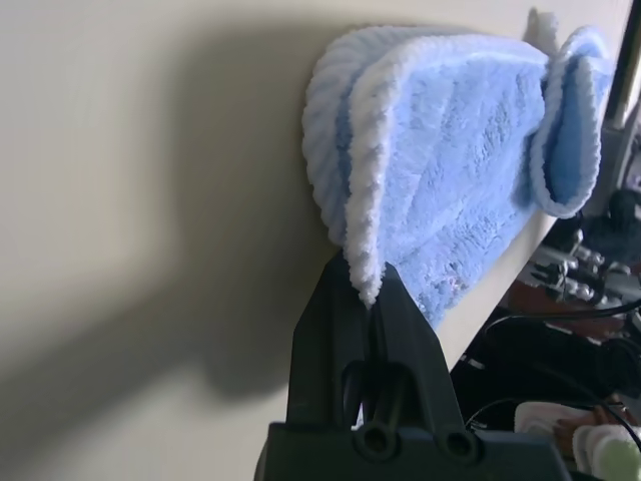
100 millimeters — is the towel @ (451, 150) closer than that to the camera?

nope

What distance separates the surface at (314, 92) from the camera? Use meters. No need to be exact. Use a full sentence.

The surface at (314, 92) has a depth from the camera of 0.11 meters.

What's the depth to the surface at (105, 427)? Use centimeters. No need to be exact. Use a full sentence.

The estimated depth of the surface at (105, 427) from the camera is 9 centimeters.

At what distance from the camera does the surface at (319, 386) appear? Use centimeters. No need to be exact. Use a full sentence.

From where the picture was taken, the surface at (319, 386) is about 8 centimeters away.

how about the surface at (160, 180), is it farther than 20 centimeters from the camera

nope

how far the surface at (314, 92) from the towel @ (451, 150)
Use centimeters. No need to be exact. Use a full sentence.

The distance from the surface at (314, 92) to the towel @ (451, 150) is 7 centimeters.

